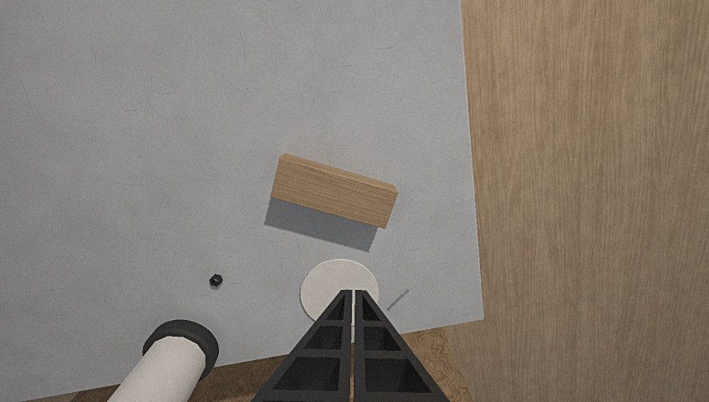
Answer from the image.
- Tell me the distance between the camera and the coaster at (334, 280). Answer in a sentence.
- In camera coordinates, the coaster at (334, 280) has a depth of 38 cm.
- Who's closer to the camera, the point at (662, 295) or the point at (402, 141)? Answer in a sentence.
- For the point at (662, 295) versus the point at (402, 141), closer to the camera is the point at (402, 141).
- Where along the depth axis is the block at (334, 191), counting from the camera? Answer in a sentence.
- The photo places the block at (334, 191) at a depth of 32 cm.
